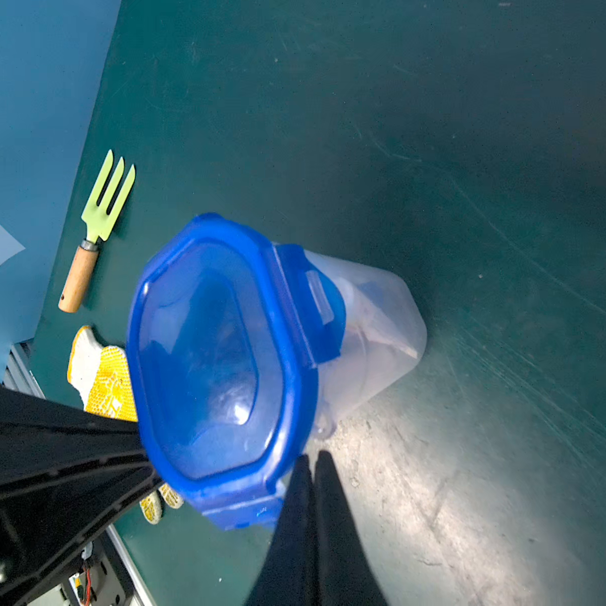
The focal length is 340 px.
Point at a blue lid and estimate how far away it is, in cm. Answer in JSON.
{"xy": [236, 314], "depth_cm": 11.3}
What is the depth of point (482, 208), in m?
0.201
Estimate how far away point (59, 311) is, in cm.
48.8
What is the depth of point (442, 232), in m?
0.213
